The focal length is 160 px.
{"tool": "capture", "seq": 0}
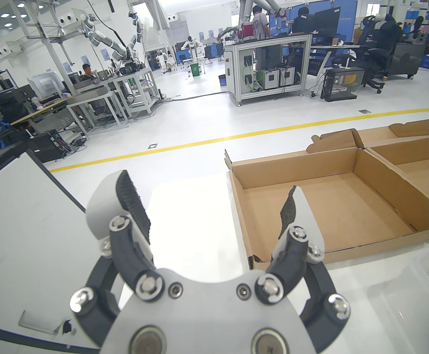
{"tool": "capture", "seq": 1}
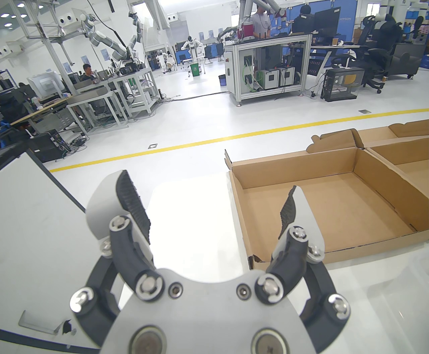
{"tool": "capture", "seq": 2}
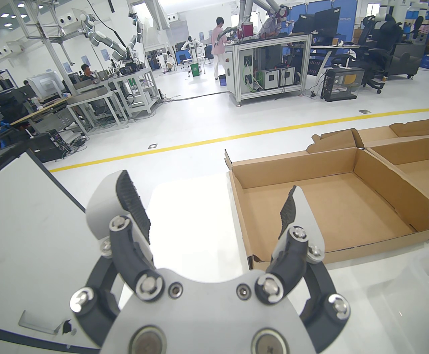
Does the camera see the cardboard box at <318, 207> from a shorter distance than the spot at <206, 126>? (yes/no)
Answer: Yes.
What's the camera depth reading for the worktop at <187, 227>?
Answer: 1.2 feet.
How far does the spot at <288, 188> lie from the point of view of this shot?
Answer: 1.3 feet.
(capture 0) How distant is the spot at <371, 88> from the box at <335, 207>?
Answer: 12.7 feet.
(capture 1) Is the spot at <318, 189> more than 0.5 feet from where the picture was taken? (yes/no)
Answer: Yes.
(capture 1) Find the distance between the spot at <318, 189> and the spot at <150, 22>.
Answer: 21.1 feet.
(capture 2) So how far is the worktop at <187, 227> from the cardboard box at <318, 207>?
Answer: 0.9 feet.
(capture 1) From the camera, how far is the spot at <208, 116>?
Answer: 9.0 feet.
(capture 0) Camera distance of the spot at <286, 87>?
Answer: 8.9 feet.
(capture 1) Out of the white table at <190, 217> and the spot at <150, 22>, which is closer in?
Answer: The white table at <190, 217>.
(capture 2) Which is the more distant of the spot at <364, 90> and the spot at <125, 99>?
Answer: The spot at <125, 99>.
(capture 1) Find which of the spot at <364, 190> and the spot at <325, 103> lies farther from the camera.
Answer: The spot at <325, 103>.
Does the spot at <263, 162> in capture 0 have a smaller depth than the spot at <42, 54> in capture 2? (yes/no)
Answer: Yes.
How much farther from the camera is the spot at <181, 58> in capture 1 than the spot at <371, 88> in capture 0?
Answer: 12.2 feet.
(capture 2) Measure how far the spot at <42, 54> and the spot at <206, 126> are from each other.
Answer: 19.5 feet.
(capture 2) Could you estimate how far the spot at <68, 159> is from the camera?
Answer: 8.1 feet.
